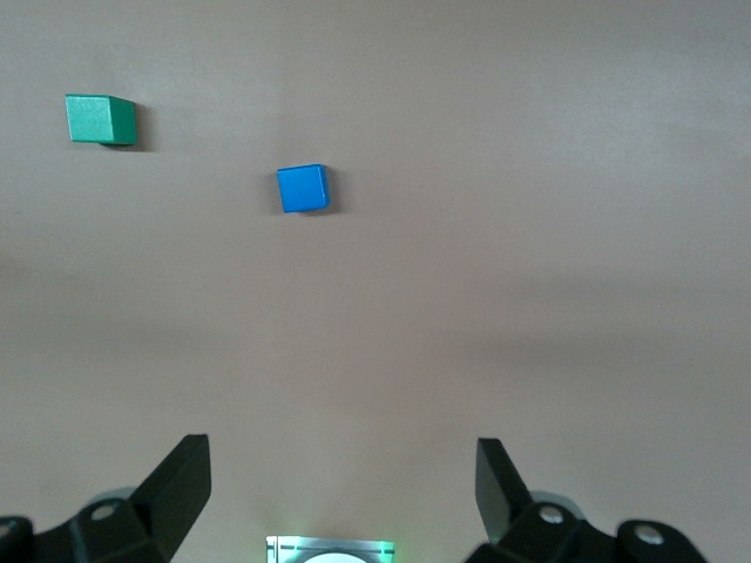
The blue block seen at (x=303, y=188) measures 53mm across.
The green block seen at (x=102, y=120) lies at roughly 489mm from the camera.
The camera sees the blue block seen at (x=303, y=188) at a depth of 512mm.
